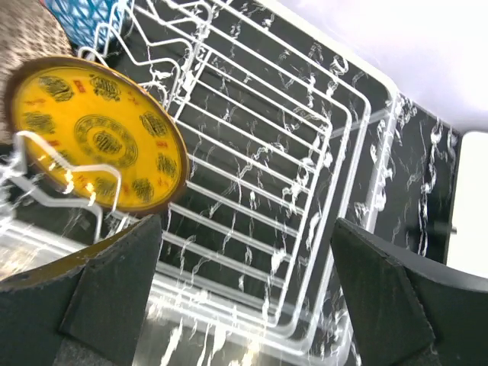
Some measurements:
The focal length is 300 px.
**Question:** How far away from the fingertips is the rack located at (261,163) in cm? A rough figure will do. Just the number.
**Answer:** 25

**Question:** How distant is the yellow patterned plate located at (92,113) from the gripper fingertips in cm? A rough figure will do. Just the number.
**Answer:** 17

